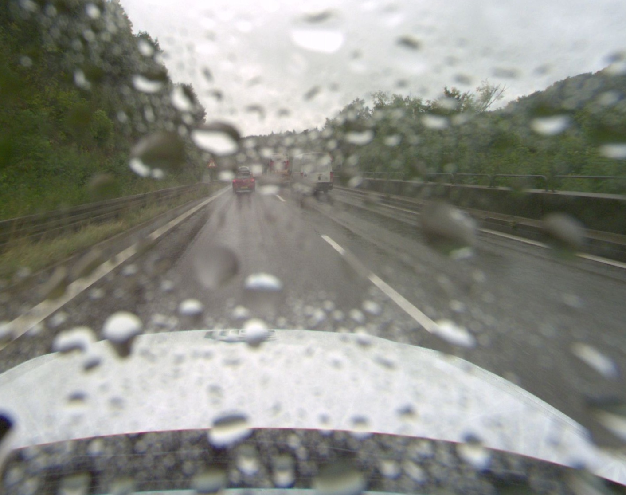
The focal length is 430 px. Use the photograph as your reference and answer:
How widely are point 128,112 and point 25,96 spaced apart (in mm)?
23557

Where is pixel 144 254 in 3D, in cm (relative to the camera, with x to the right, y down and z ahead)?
(-309, 15, 758)

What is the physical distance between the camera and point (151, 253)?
7.71 meters

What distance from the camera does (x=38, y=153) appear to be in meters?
13.7

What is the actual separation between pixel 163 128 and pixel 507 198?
39673 millimetres

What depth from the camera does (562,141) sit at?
1993cm

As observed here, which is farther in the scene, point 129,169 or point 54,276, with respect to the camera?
point 129,169

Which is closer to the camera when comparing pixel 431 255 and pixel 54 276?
pixel 54 276

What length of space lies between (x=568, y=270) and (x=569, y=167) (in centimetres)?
1188

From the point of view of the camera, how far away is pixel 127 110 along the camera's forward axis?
36851 mm

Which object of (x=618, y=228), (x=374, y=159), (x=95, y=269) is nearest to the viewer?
(x=95, y=269)

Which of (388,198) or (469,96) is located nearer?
(388,198)

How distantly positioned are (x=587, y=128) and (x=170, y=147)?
1437 inches

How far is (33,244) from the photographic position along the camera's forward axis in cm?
614

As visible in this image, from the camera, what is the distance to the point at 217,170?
156 feet

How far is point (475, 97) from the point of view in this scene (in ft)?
138

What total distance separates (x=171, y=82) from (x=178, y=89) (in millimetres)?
1356

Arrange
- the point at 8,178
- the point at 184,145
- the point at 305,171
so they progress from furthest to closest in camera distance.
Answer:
the point at 184,145
the point at 305,171
the point at 8,178

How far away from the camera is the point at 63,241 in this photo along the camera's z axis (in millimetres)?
7001

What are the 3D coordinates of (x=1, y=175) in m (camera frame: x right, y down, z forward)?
(-8.19, -1.74, 9.92)

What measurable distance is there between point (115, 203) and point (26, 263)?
5.93 metres

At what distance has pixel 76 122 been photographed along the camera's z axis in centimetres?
2109

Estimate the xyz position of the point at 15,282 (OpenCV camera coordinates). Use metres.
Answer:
(-3.84, 0.49, 5.13)
